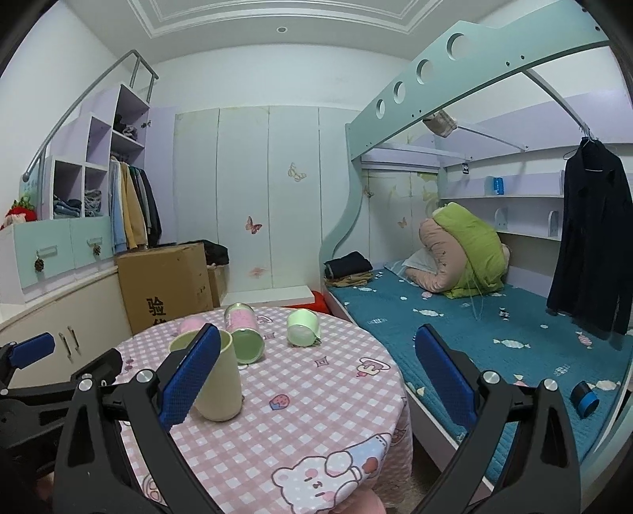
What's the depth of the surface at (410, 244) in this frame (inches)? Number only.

78.9

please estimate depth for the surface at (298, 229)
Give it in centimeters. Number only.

181.5

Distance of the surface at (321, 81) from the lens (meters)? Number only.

1.660

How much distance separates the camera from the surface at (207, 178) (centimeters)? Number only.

161.2

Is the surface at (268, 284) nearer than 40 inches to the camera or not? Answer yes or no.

no

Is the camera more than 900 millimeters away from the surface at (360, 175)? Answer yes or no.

yes

